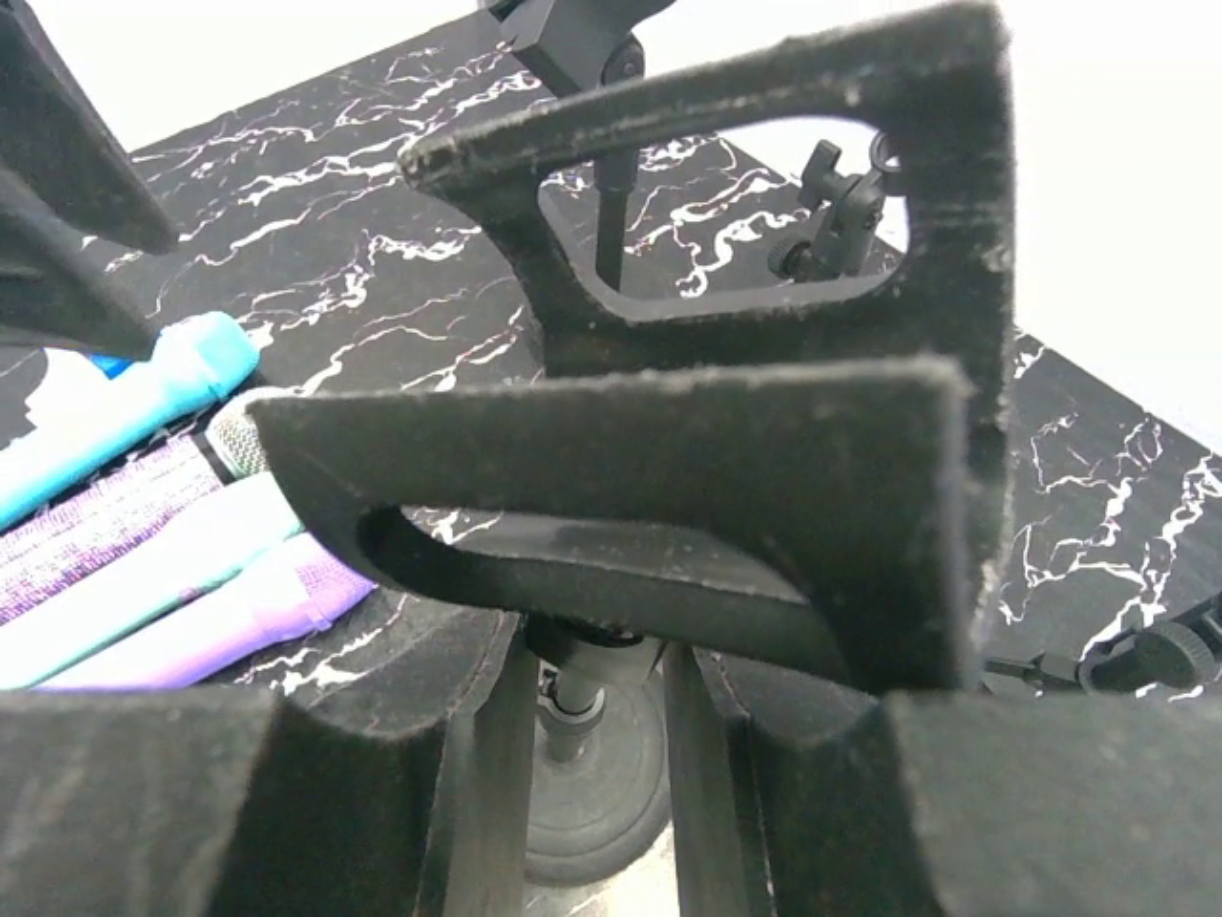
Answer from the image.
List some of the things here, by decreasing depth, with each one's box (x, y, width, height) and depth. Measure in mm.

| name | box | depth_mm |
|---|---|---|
| light blue microphone | [0, 311, 260, 218] | 419 |
| light blue microphone | [0, 472, 302, 216] | 367 |
| purple microphone | [0, 388, 286, 235] | 366 |
| purple microphone | [36, 533, 338, 157] | 352 |
| black tripod | [769, 134, 134, 149] | 285 |
| black tripod | [985, 596, 237, 97] | 236 |

